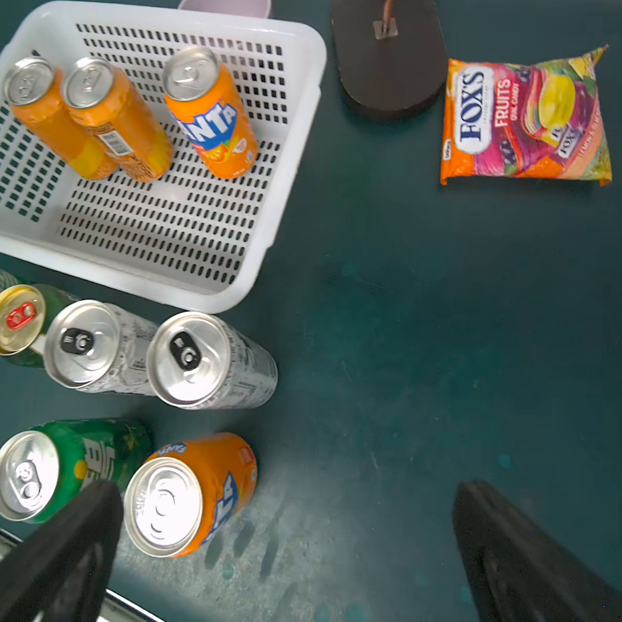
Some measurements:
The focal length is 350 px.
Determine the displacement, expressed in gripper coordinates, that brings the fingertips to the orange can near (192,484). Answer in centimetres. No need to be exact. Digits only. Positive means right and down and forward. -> (-6, 11, 9)
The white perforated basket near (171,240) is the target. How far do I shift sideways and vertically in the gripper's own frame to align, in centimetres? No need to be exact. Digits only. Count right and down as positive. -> (-13, 3)
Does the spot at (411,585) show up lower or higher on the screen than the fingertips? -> lower
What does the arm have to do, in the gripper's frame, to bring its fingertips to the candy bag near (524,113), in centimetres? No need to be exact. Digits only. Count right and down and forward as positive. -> (24, -9, 33)
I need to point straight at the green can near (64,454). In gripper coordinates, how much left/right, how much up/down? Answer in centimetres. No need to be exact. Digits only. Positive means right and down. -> (-15, 11)
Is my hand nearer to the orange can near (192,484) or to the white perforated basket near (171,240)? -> orange can
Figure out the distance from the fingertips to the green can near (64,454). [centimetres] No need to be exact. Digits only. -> 22
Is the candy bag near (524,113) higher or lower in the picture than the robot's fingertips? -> higher
